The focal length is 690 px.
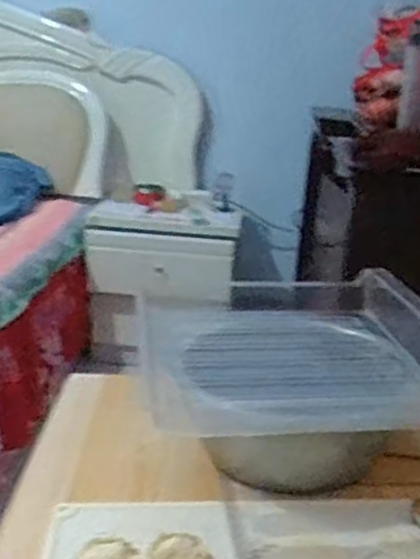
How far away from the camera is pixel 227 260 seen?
2.001m

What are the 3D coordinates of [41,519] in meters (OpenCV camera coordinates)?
(-0.175, 0.250, 0.709)

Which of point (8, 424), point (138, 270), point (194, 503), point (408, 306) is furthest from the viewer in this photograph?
point (138, 270)

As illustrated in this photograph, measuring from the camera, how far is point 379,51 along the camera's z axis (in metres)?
2.031

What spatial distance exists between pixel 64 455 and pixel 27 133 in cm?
167.3

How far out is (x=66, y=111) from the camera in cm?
228.8

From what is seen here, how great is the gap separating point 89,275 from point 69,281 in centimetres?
11.9

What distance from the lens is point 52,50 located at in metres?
2.546

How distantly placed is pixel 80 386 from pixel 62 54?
5.939 feet

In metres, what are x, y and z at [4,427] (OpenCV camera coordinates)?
(-0.448, 0.324, 1.503)

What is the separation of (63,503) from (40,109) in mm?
1787

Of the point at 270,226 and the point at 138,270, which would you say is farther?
the point at 270,226

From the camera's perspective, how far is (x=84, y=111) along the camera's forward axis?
7.532ft

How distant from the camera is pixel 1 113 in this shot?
2.270m

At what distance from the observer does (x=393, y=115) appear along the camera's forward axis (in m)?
1.624

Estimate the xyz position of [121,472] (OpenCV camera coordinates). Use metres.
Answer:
(-0.104, 0.228, 0.800)

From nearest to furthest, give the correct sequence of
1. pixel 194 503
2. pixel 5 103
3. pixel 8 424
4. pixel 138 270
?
pixel 194 503
pixel 8 424
pixel 138 270
pixel 5 103

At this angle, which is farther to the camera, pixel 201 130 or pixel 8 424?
pixel 201 130

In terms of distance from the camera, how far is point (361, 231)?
1278 millimetres

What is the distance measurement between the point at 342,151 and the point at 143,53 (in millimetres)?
1062

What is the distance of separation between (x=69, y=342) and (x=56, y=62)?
3.688 feet

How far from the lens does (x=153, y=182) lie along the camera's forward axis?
2.412 metres

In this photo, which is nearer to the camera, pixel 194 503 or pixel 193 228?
pixel 194 503
